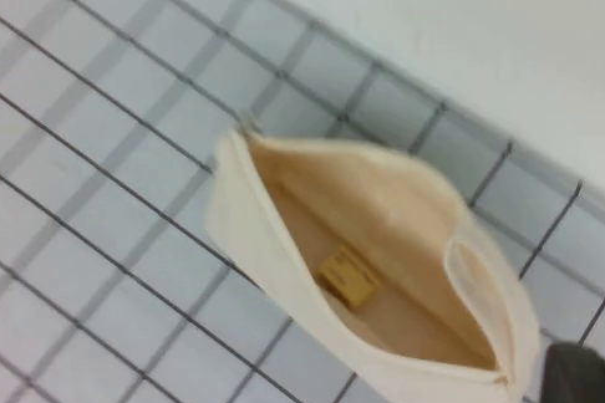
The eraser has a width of 2.4 cm.
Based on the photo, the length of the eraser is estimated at 3.5 cm.
